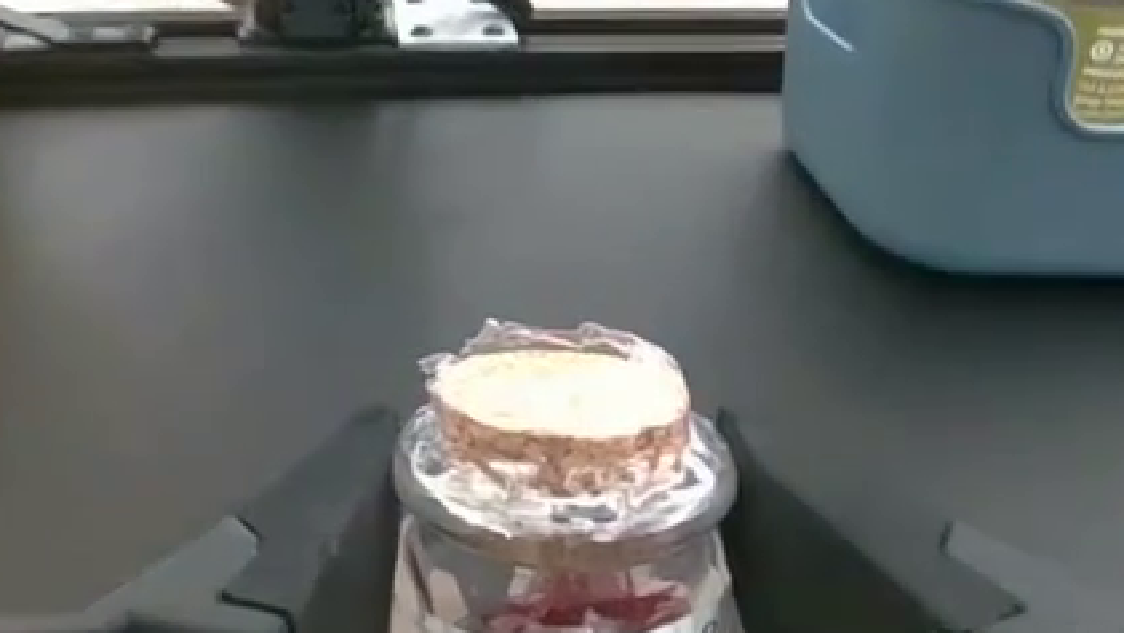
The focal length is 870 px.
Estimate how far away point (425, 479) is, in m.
0.085
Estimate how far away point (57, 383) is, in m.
0.194
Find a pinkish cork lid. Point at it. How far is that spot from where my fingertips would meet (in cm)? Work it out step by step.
Where the fingertips would meet: pixel (565, 444), depth ≈ 10.9 cm
Pinkish cork lid: pixel (562, 417), depth ≈ 8.5 cm
Ahead = object depth - fingertip depth = 8.5 - 10.9 = -2.4 cm
Right of the fingertips ≈ -0.3 cm
Down from the fingertips ≈ -0.7 cm
Total distance = √(ahead² + right² + down²) = √((-2.4)² + (-0.3)² + (-0.7)²) = 2.5 cm
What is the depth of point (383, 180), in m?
0.286
